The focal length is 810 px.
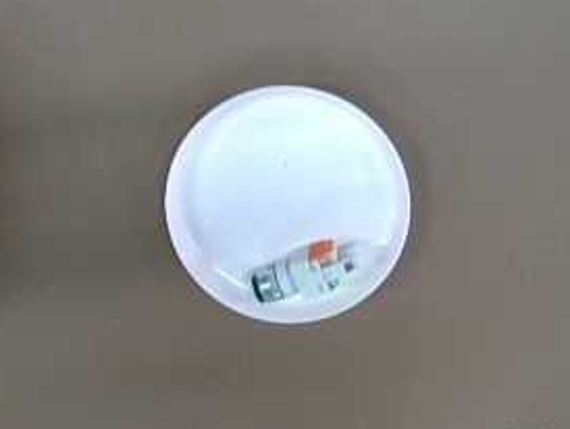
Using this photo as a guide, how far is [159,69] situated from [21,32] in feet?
0.352

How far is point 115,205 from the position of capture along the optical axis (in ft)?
2.098

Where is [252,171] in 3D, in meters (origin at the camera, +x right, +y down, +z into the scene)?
(-0.024, -0.033, 0.614)

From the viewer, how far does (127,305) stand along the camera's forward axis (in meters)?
0.662

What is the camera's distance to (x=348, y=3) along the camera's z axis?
22.74 inches

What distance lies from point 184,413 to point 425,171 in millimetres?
283

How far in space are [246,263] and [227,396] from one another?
121mm

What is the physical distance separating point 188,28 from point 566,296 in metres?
0.357

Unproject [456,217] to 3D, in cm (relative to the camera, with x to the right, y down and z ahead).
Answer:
(13.2, 0.2, 61.5)

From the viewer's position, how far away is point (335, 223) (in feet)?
2.037

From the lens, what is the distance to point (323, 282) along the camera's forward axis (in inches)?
23.81

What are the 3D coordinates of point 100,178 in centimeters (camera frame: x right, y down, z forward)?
(-14.2, -2.9, 63.4)

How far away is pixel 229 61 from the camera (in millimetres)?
599

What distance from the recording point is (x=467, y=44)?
57.7cm

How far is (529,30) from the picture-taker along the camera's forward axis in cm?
57.0

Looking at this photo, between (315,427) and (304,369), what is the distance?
0.053 metres

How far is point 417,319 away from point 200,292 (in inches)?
6.82

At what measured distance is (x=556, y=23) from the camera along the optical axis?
56.7cm
